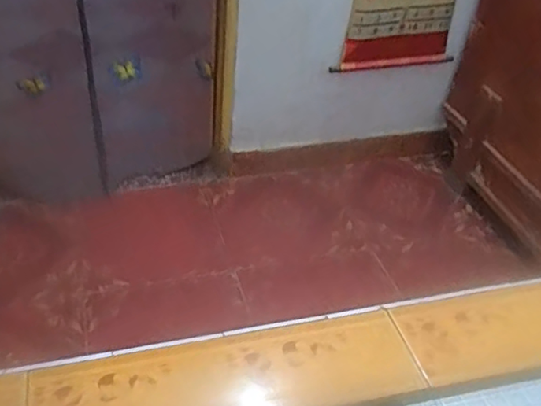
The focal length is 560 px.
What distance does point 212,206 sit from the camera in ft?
7.323

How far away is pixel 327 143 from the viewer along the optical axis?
98.83 inches

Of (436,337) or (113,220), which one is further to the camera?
(113,220)

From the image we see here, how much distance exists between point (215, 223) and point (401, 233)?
730mm

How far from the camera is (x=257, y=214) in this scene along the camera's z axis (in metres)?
2.241

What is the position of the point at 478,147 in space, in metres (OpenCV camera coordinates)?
(0.830, -0.222, 2.376)

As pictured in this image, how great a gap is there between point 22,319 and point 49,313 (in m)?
0.082

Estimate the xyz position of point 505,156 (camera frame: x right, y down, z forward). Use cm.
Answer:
(87.8, -17.4, 222.6)

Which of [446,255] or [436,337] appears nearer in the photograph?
[436,337]

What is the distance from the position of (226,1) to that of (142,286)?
3.471 ft

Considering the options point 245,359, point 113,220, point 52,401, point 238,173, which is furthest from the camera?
point 238,173

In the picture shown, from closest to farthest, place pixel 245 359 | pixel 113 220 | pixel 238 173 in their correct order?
pixel 245 359
pixel 113 220
pixel 238 173

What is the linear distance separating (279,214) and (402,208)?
0.509 metres

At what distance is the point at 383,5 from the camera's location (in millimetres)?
2121

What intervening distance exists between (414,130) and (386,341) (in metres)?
1.905

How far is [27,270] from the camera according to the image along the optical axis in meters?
1.805

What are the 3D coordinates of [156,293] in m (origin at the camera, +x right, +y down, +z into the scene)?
(-0.388, 0.306, 1.836)

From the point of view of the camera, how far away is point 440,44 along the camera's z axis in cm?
232.5

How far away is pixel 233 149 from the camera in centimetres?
229.4

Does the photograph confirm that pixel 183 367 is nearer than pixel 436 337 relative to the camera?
Yes

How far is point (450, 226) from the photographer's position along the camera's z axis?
7.481 ft

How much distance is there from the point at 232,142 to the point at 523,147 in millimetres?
1078

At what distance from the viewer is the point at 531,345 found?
0.814 metres
